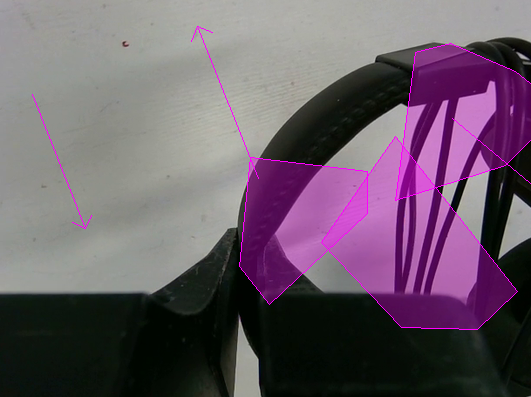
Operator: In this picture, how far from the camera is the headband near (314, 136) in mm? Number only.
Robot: 97
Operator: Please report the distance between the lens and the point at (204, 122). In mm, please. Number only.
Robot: 284
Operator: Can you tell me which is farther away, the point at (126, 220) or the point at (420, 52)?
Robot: point at (126, 220)
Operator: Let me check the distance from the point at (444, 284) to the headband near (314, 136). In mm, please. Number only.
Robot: 327
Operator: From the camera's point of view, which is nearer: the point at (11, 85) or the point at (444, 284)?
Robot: point at (11, 85)
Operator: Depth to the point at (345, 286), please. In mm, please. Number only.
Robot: 330
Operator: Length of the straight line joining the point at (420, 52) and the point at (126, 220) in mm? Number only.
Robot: 247
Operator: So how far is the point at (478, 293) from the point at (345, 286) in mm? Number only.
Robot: 213
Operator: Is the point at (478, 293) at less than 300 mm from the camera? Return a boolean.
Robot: true
